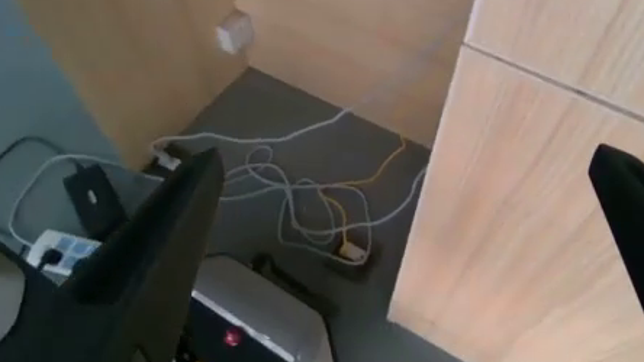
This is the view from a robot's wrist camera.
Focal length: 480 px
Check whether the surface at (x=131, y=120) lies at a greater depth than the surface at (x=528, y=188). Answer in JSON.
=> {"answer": true}
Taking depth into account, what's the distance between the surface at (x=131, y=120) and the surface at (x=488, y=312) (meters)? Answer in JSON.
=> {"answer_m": 0.96}
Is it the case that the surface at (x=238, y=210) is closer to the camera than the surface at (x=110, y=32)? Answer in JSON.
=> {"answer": false}
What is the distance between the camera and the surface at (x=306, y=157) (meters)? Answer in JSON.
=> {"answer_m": 1.36}
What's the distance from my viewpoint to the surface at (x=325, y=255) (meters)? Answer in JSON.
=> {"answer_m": 1.22}
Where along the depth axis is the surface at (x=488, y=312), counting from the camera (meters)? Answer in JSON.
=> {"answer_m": 0.74}
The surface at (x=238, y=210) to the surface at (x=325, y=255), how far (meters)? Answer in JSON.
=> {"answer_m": 0.27}
